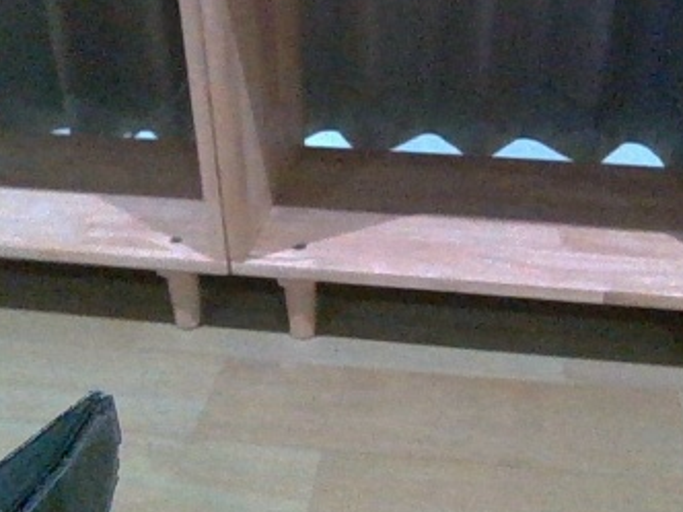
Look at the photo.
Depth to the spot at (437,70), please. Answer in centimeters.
107.8 cm.
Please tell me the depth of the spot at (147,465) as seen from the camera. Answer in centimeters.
80.3 cm.
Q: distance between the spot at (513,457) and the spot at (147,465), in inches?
14.0 in.
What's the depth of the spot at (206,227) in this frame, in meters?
0.977 m.
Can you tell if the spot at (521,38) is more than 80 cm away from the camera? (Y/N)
Y.
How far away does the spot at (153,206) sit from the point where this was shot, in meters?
1.019 m.
